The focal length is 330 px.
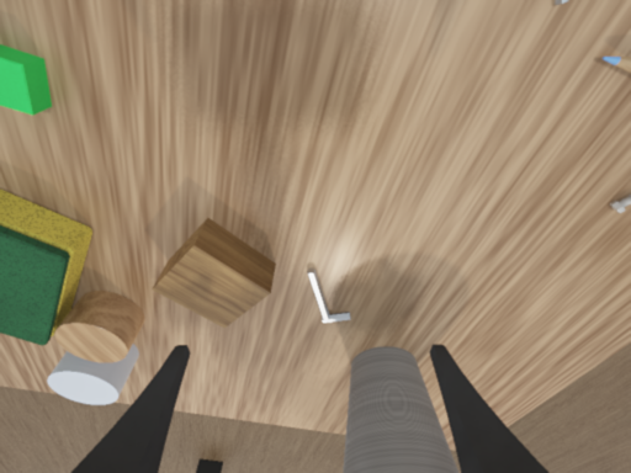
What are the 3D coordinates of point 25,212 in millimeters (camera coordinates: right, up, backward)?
(-162, 13, -184)

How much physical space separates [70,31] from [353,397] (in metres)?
0.271

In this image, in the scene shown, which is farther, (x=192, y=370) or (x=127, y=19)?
(x=192, y=370)

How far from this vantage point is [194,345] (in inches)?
10.93

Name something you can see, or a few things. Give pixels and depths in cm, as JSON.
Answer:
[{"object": "sponge", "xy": [37, 267], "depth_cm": 18.4}, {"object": "cup", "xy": [392, 418], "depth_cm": 22.0}, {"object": "hex key", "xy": [322, 301], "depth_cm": 23.1}, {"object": "block", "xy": [216, 275], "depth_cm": 18.9}, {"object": "cylinder", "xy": [100, 327], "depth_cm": 21.9}]

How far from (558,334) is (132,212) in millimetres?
314

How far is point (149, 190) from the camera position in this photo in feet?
0.608

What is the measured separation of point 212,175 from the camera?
17.9 cm

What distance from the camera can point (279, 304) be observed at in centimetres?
24.2

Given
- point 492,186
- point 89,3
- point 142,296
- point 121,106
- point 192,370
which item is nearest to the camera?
point 89,3

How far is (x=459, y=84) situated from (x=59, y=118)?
190 mm

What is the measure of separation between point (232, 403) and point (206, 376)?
0.178 ft

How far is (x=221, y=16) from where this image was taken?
13.4 cm

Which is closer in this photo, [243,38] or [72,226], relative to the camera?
[243,38]

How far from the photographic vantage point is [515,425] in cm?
224.8

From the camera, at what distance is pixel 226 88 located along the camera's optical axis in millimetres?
151

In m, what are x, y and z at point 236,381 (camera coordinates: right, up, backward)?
(-0.075, -0.137, -0.312)

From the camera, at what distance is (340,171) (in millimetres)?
175
